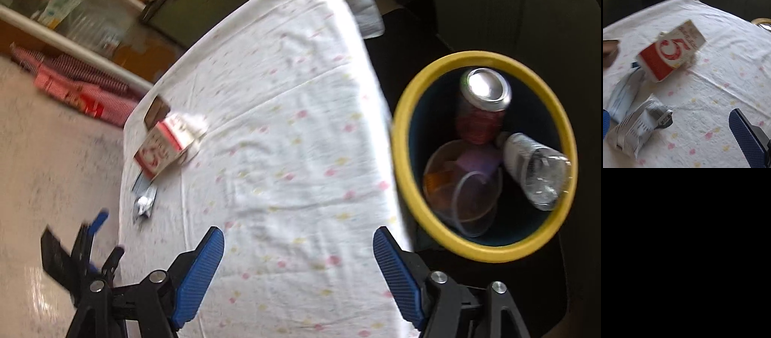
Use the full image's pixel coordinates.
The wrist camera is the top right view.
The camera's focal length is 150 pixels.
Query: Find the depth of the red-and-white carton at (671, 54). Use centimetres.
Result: Approximately 22.2 cm.
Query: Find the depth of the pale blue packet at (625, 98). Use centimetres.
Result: Approximately 20.1 cm.
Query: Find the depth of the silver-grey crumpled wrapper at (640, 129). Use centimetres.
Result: Approximately 15.8 cm.
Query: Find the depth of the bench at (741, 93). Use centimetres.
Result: Approximately 20.7 cm.
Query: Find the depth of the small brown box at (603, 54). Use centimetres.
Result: Approximately 29.3 cm.
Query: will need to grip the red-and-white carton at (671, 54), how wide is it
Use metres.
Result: Roughly 0.056 m.
